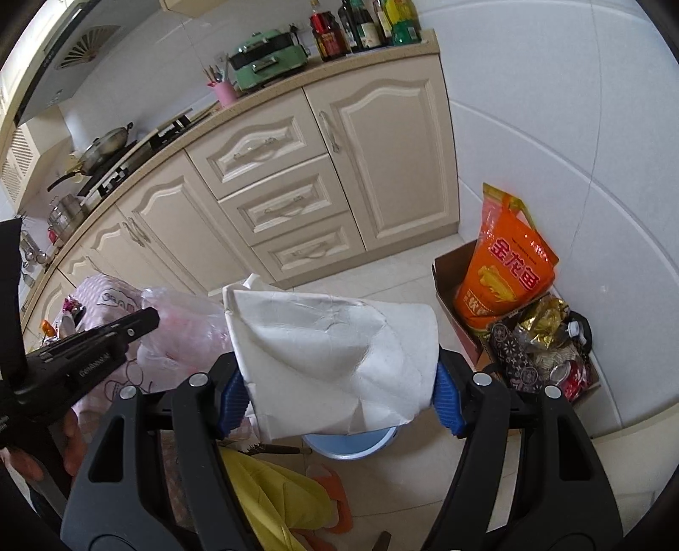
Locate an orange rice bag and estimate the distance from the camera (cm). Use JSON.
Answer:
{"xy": [509, 276], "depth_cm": 56.0}

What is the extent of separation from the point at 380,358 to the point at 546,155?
531 millimetres

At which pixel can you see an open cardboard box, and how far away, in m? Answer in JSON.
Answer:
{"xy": [447, 274], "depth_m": 0.810}

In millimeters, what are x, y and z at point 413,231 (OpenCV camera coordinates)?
(290, -119, 1018)

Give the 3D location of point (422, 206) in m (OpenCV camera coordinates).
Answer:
(0.305, -0.204, 0.938)

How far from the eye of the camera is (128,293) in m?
0.337

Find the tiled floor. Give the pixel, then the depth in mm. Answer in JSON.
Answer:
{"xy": [382, 279], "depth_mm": 1048}

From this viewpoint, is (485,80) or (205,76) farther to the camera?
(205,76)

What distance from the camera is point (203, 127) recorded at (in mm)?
620

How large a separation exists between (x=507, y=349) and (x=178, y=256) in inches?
45.05

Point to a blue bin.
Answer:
[352,444]

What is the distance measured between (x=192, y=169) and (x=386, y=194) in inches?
26.06

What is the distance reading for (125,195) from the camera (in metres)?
0.695

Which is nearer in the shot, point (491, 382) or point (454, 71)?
point (491, 382)

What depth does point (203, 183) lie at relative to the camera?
0.747m

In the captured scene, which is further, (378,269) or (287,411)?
(378,269)

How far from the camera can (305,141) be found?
715 mm

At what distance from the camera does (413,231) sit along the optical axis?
101.8 centimetres

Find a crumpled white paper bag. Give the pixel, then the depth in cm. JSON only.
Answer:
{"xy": [335, 364], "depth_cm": 9.2}

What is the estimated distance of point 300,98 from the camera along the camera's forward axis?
24.45 inches

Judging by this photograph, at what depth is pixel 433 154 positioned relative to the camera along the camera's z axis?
78.8 centimetres

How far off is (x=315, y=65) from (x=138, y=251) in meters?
1.017
